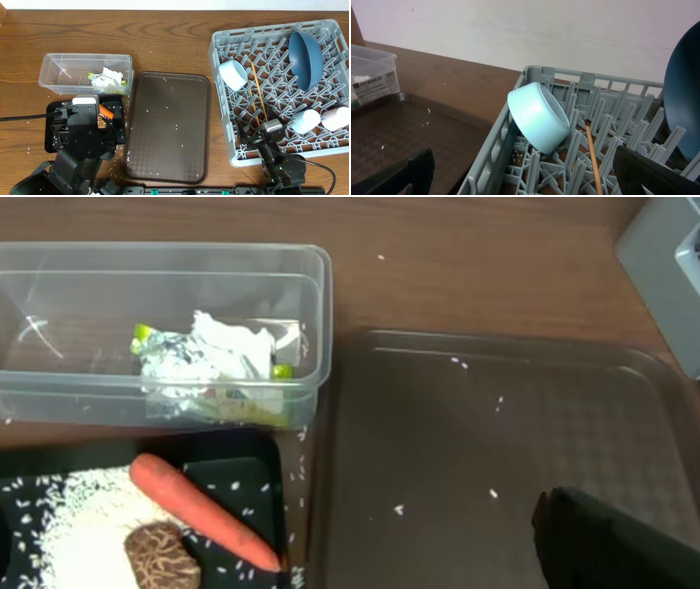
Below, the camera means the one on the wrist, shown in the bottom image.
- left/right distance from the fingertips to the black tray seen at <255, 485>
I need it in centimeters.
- For the black tray seen at <255, 485>: 1.5 cm left.
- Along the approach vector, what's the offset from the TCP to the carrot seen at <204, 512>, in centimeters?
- Roughly 23.8 cm.
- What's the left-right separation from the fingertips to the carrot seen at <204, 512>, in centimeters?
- Maybe 5.1 cm left.
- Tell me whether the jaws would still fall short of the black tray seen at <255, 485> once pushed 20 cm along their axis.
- yes
